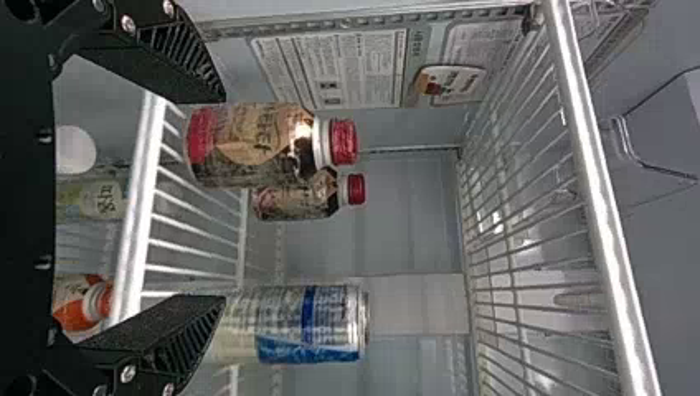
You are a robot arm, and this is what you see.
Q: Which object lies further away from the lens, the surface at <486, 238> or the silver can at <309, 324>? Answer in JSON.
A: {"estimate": "surface at <486, 238>"}
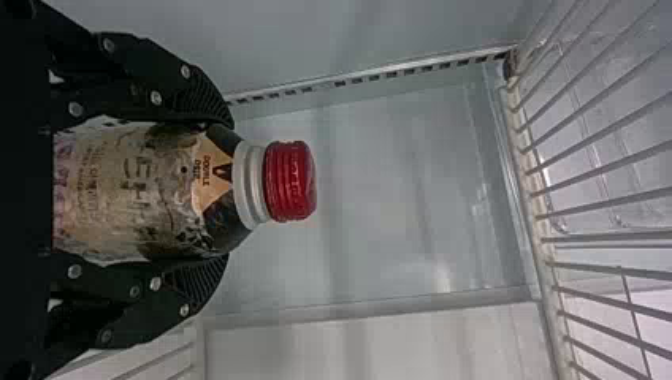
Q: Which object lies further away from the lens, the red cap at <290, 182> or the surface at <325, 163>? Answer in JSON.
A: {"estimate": "surface at <325, 163>"}
